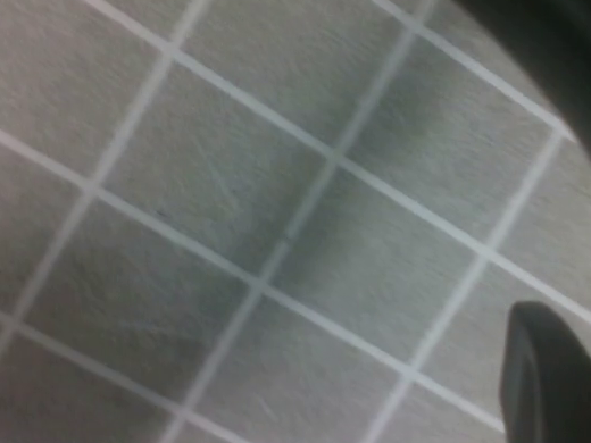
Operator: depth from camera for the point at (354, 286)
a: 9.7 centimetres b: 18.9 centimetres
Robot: b
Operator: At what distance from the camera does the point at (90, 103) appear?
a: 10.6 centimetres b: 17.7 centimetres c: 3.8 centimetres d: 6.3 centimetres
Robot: b
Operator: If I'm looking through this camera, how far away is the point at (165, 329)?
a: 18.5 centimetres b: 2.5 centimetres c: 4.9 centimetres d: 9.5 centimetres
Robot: a
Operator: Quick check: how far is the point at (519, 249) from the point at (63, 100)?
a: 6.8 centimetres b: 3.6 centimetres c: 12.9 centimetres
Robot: c
